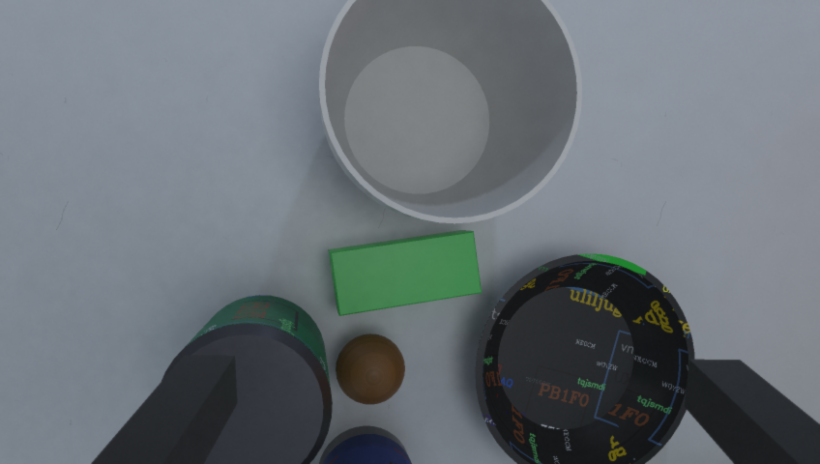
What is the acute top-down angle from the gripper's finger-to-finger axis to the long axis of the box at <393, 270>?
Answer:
about 8°
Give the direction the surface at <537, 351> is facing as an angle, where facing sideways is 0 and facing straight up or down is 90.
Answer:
about 90°
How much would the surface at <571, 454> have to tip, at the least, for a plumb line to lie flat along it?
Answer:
about 33°
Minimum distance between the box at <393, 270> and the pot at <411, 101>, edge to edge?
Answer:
about 1.6 cm
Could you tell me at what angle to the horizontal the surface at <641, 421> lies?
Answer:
about 58°
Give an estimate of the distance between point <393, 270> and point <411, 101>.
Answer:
about 10.1 cm
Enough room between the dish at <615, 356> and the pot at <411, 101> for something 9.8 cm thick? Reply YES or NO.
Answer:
NO
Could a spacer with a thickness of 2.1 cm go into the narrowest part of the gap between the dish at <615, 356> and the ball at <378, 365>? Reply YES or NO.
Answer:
YES
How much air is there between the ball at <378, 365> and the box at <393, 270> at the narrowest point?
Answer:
about 1.5 cm
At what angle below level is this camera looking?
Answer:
about 81°
